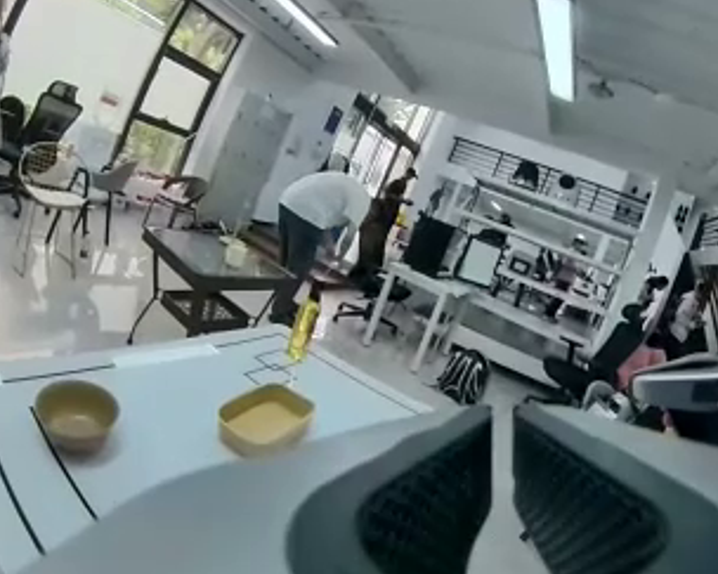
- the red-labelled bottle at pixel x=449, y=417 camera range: no red-labelled bottle visible
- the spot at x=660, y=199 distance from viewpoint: 9.2 ft
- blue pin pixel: not in view
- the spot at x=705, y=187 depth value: 8.3 ft
